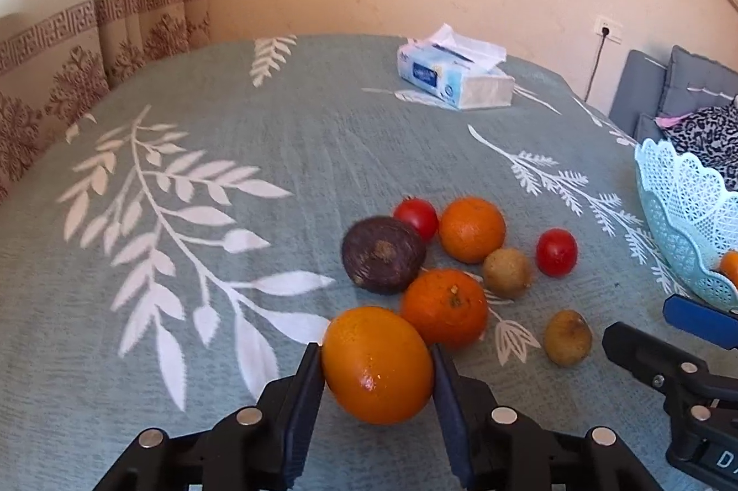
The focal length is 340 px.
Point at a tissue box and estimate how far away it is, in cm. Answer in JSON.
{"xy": [439, 71], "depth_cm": 32.7}
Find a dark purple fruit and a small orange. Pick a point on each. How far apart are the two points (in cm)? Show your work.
Dark purple fruit: pixel (381, 252), depth ~ 16.3 cm
Small orange: pixel (470, 225), depth ~ 17.5 cm
Offset in the image plane ~ 5.0 cm
Depth offset = 17.5 - 16.3 = 1.2 cm
Straight-line distance = sqrt(offset in the image plane**2 + depth offset**2) = sqrt(5.0**2 + 1.2**2) = 5.1 cm
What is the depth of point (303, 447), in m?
0.078
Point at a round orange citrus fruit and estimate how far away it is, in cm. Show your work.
Position in the image: (442, 302)
Edge pixels: (419, 275), (476, 340)
Span in the image = sqrt((476 - 419)**2 + (340 - 275)**2) = 86 px
Physical span ~ 3.7 cm
Distance = focal length * physical span / span in the image = 340 * 3.7 / 86 = 14.6 cm
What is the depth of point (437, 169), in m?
0.254
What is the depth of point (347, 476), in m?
0.111
